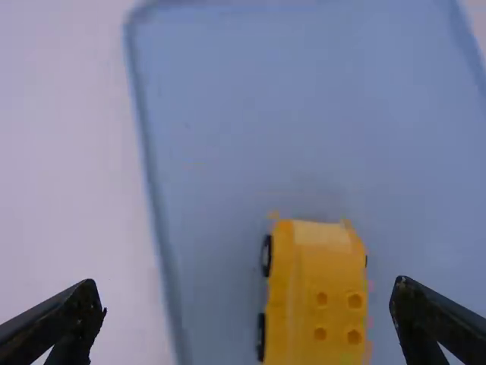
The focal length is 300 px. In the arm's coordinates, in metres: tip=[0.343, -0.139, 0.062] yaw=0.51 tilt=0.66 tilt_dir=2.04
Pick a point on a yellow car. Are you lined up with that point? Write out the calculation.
Yellow car: at (319, 266)
Where the gripper would land if it went straight down: (241, 271)
Gap right in the image ≈ 0.036 m
Gap up in the image ≈ 0.006 m
Image right, in the arm's axes = (cos(yaw), sin(yaw)) = (cos(0.51), sin(0.51)) = (0.873, 0.488)
Image up, in the arm's axes = (-sin(yaw), cos(yaw)) = (-0.488, 0.873)
Move = gap right × image right + gap up × image up = 0.036 × (0.873, 0.488) + 0.006 × (-0.488, 0.873) = (0.028, 0.023) m
New position = tip + move = (0.343, -0.139) + (0.028, 0.023) = (0.371, -0.116) m
Length of the move = √(0.028² + 0.023²) = 0.036 m
Lined up (within 0.02 m)? 0.036 ≥ 0.02, so no
